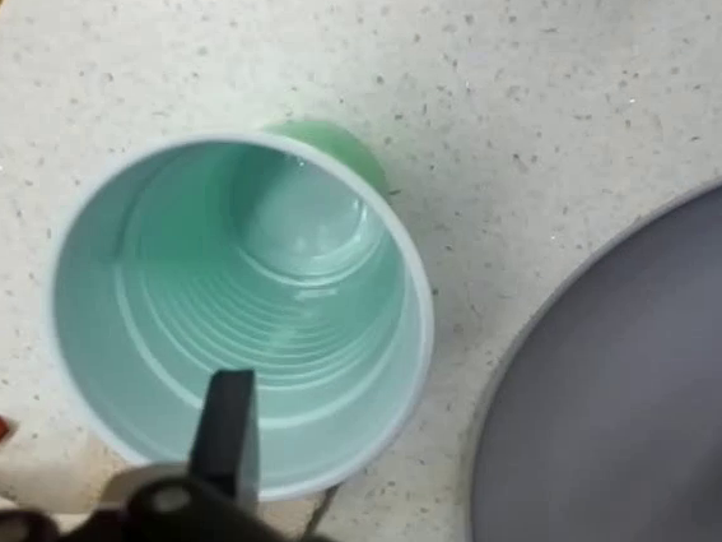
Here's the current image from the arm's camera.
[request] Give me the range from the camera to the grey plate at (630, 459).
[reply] about 0.343 m
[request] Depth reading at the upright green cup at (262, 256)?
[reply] about 0.331 m
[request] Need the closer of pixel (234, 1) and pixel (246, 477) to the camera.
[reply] pixel (246, 477)
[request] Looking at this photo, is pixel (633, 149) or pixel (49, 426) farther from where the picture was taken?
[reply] pixel (49, 426)
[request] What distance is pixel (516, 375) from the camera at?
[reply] about 0.328 m
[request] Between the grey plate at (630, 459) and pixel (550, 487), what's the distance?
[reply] about 0.031 m
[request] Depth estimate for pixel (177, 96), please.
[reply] about 0.318 m
